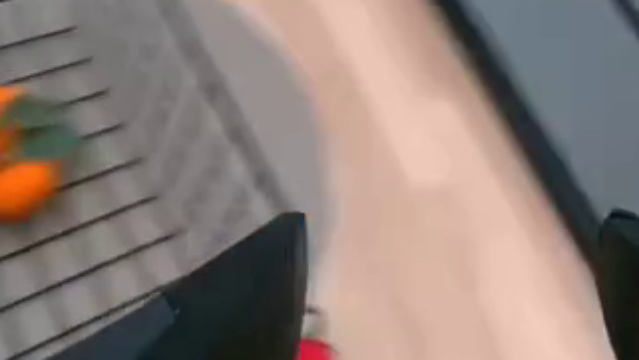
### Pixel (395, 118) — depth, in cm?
About 50.4 cm

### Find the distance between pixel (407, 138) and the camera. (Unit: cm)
About 49.9 cm

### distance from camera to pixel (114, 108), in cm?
About 45.8 cm

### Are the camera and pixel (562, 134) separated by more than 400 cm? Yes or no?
No

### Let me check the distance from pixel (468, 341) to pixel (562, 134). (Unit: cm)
About 114.2 cm

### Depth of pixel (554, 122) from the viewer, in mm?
About 1465 mm

